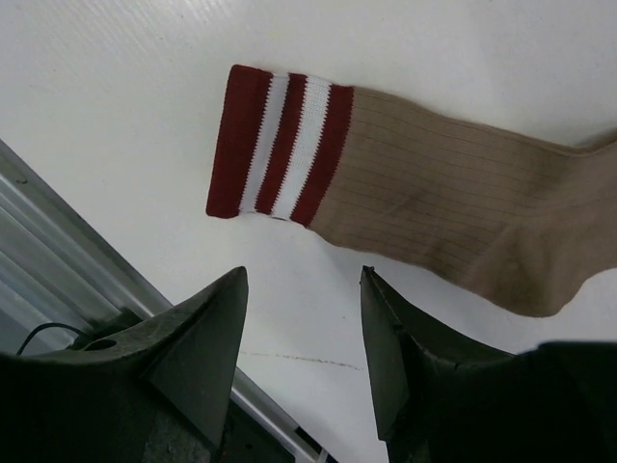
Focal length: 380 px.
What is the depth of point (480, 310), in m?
0.23
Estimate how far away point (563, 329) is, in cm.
22.9
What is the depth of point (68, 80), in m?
0.17
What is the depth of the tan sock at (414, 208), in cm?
19.2
